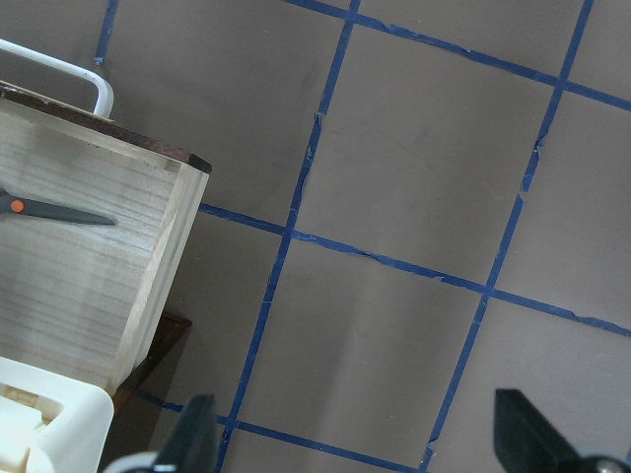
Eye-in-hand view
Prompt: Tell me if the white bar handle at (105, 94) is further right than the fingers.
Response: no

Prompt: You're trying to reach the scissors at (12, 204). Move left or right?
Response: Left, I think.

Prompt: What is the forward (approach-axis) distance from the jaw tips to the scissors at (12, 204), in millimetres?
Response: Around 228 millimetres to go.

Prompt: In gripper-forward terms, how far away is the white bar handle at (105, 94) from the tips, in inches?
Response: Close to 8.2 inches.

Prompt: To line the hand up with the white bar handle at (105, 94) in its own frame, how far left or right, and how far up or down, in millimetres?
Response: You'd move 177 millimetres to the left and 151 millimetres up.

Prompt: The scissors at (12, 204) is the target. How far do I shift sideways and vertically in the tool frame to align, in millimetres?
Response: The alignment correction needed for the scissors at (12, 204) in gripper coordinates is 269 millimetres to the left and 65 millimetres up.

